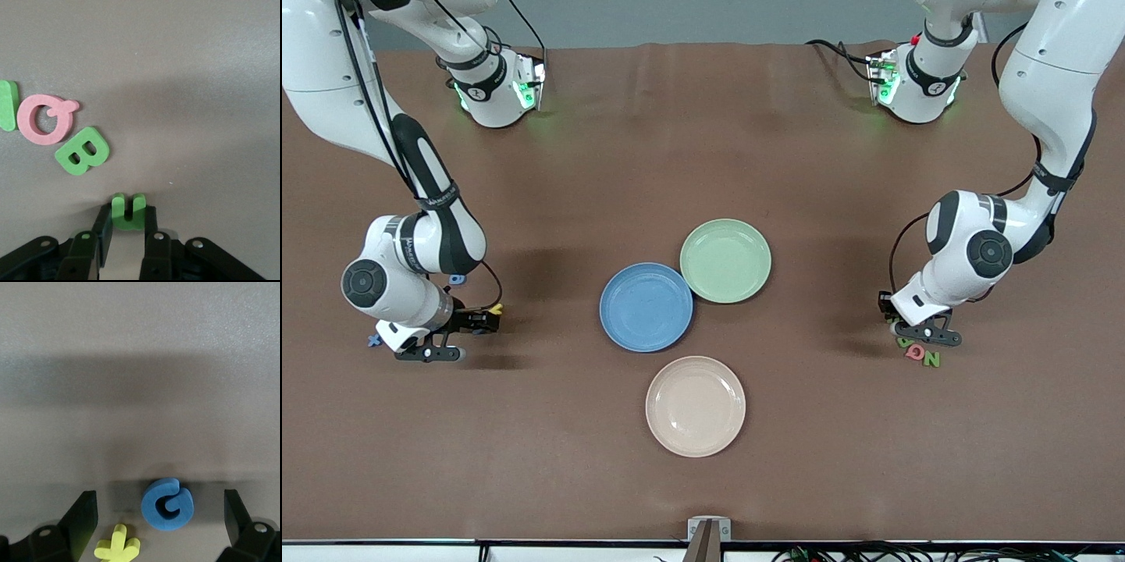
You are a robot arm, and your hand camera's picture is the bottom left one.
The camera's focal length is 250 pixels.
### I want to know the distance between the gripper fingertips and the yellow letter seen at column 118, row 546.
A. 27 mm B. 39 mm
B.

